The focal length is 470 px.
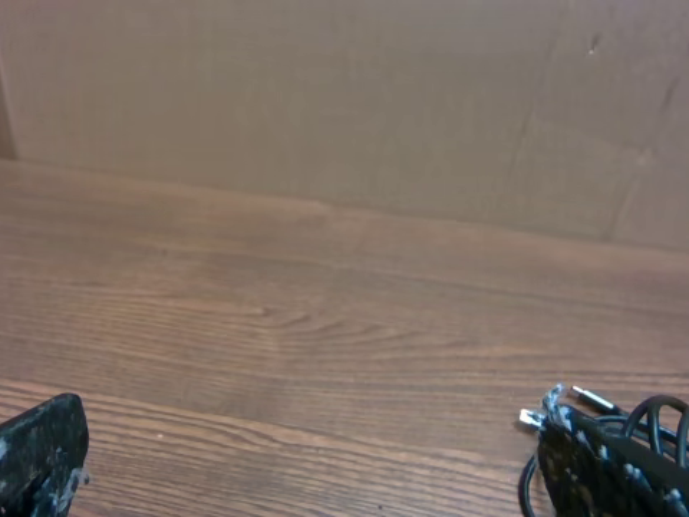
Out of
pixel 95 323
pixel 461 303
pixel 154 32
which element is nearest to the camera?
pixel 95 323

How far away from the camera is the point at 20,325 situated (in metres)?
0.349

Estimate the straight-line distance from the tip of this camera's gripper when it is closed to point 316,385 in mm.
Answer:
247

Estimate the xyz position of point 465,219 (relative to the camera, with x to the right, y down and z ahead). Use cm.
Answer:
(16.0, -5.2, 62.7)

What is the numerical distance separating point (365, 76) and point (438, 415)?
39.5 cm

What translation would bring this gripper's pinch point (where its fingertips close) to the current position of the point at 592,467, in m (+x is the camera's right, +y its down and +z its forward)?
(0.048, 0.001, -0.015)

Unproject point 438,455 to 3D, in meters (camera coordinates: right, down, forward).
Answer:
(0.059, 0.124, 0.296)

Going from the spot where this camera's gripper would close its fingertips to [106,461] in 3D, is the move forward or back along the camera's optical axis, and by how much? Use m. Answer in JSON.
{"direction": "forward", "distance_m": 0.166}

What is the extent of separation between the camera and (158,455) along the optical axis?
269mm

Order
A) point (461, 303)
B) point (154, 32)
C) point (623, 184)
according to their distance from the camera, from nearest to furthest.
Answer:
point (461, 303), point (154, 32), point (623, 184)

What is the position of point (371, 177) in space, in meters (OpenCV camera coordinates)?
(0.034, -0.105, 0.608)

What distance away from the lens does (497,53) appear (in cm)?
52.9

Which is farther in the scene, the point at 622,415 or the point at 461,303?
the point at 461,303

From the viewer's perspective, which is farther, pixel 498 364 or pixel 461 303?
pixel 461 303

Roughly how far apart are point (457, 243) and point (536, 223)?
0.136 metres

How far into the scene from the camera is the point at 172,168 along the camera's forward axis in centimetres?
62.1

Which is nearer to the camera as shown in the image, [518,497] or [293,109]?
[518,497]

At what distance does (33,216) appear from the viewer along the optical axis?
502mm

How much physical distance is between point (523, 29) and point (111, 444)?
0.549 meters

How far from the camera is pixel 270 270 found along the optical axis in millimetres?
461

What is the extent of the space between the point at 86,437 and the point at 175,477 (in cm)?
19.1

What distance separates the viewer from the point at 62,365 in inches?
12.53

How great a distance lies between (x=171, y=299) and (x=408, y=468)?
0.240 m

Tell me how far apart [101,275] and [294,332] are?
19.3 centimetres

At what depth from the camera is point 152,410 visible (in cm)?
29.7

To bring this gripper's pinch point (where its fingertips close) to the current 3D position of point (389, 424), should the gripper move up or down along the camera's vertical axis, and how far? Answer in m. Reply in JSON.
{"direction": "down", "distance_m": 0.077}

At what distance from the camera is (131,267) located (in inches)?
17.11
